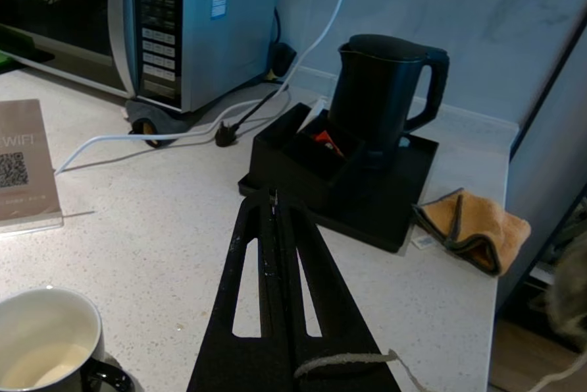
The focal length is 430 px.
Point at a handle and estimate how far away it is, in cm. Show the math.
Position in the image: (437, 57)
Edge pixels: (419, 126), (441, 50)
Apparent size = sqrt((441 - 419)^2 + (126 - 50)^2) = 79 px
True size: about 12.7 cm
Distance = focal length * true size / apparent size = 430 * 12.7 / 79 = 69.1 cm
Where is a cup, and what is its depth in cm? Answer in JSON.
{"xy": [37, 370], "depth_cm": 33.5}
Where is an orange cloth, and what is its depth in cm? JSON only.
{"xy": [479, 232], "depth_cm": 55.6}
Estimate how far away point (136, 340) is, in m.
0.41
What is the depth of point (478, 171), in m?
0.72
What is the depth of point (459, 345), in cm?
44.5
